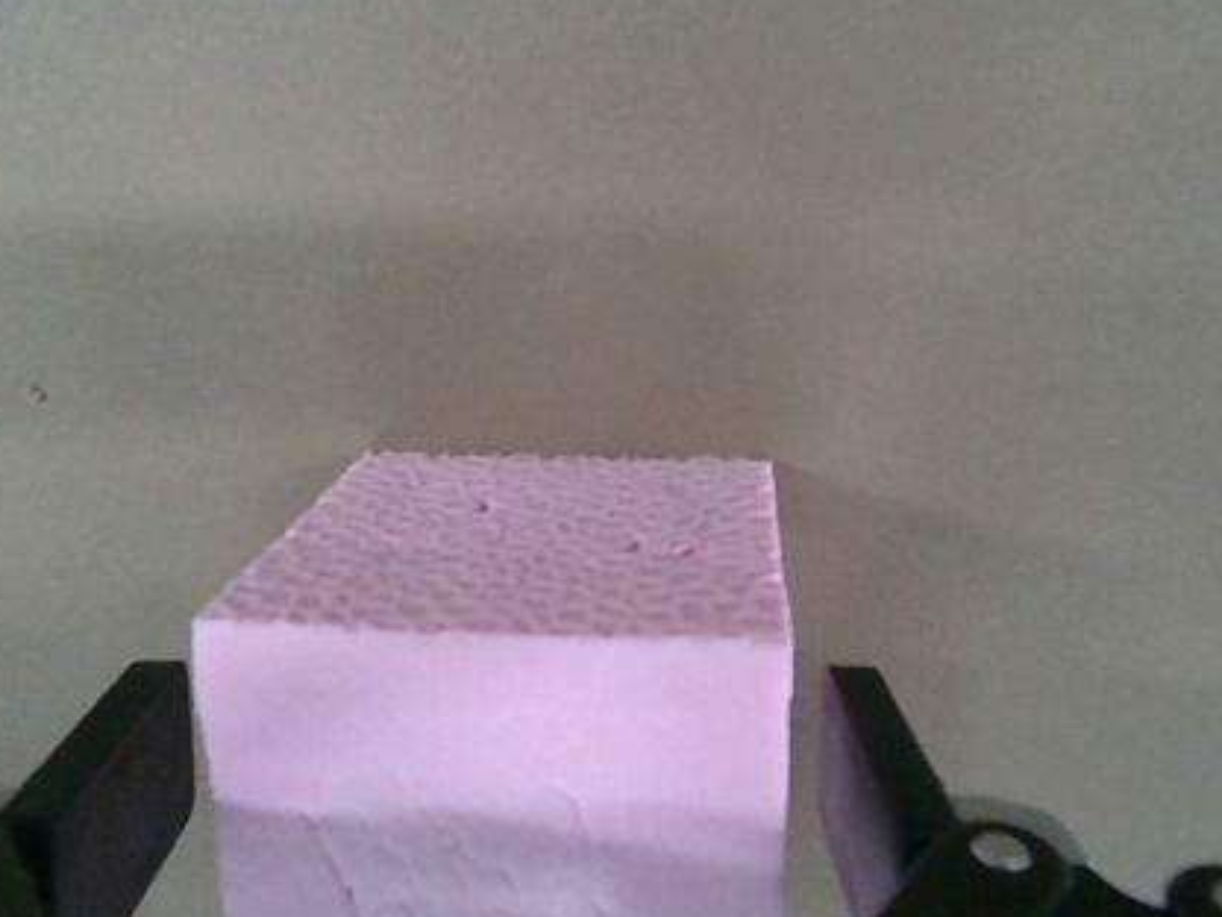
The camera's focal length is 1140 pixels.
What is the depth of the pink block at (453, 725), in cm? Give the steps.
Physical size ~ 5.7 cm
Endpoints: (204, 725), (785, 725)
Apparent size = 785 - 204 = 581 px
Depth = focal length * physical size / apparent size = 1140 * 5.7 / 581 = 11.2 cm
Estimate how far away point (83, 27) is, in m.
0.160
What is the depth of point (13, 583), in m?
0.181
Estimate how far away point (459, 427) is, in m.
0.166
